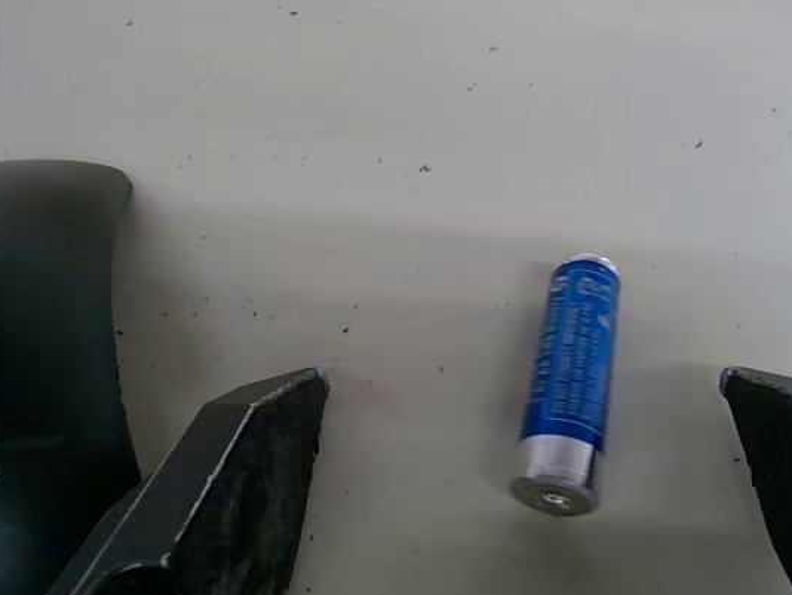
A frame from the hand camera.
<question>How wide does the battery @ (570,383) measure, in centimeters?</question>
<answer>Something like 1.3 cm.</answer>
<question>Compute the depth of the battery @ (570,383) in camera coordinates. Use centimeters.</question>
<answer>10.0 cm from the camera.</answer>
